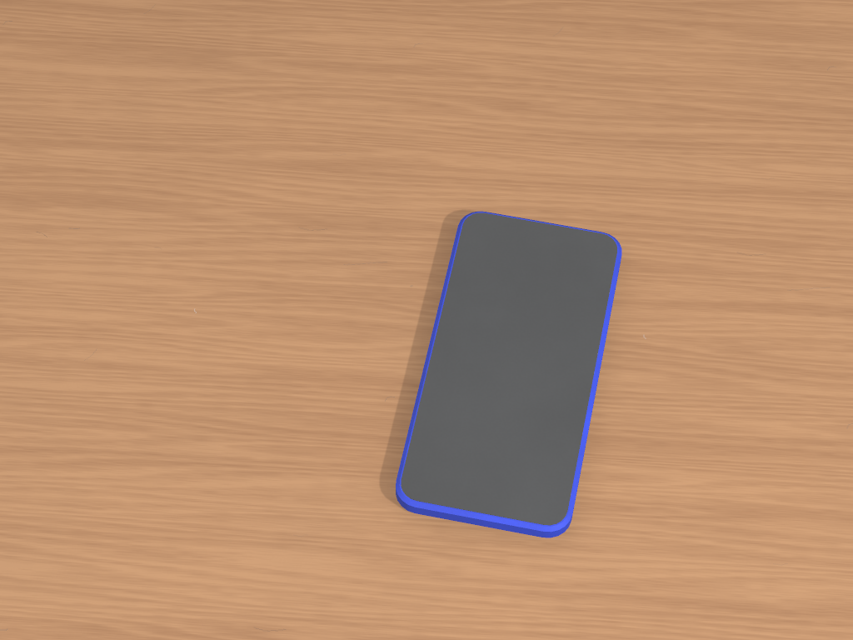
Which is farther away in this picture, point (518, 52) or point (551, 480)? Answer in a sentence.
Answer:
From the camera's viewpoint, the farther of point (518, 52) and point (551, 480) is point (518, 52).
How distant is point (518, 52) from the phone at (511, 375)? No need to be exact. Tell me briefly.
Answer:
Going straight from the phone at (511, 375) to point (518, 52) covers 17cm.
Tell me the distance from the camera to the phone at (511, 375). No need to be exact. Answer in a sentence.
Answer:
Looking through the camera, the phone at (511, 375) is about 86cm away.
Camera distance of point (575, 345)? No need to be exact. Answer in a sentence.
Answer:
Seen from the camera, point (575, 345) lies at a depth of 87cm.
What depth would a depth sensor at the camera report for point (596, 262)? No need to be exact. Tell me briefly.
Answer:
Point (596, 262) lies at roughly 89cm from the camera.
